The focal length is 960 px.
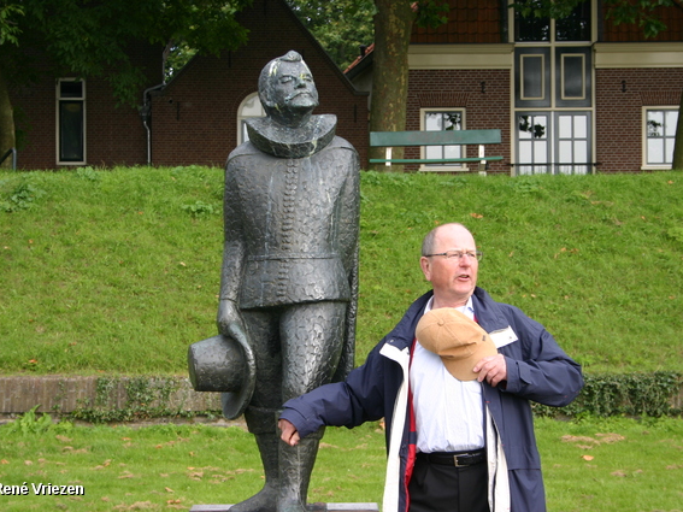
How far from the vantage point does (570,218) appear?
1321 cm

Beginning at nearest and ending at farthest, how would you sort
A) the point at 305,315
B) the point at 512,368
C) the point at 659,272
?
the point at 512,368 < the point at 305,315 < the point at 659,272

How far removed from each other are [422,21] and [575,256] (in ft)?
32.0

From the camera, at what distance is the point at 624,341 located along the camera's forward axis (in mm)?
10441

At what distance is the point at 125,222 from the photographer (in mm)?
12699

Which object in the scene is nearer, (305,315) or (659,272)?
(305,315)

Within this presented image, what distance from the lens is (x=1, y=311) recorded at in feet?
35.0

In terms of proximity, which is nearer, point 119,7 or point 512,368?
point 512,368

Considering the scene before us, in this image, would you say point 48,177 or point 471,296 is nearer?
point 471,296

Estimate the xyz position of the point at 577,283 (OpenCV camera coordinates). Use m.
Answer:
(2.85, 0.33, 11.58)

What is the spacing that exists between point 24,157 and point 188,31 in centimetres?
662

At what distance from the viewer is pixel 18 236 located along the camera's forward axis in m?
12.3

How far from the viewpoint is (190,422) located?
898 centimetres

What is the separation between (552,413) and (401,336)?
19.8 feet

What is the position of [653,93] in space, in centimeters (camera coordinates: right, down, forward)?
(832, -434, 2554)

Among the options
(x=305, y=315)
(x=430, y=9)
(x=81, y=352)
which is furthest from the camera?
(x=430, y=9)

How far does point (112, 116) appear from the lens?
25.6m

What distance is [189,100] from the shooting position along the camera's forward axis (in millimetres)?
24861

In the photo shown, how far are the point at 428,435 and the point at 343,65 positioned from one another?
33.6m

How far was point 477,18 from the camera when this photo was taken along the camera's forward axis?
25474 millimetres

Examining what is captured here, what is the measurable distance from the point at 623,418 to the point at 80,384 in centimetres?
511

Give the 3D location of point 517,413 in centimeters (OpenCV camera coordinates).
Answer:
(63, 56, 342)

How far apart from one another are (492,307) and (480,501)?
702mm
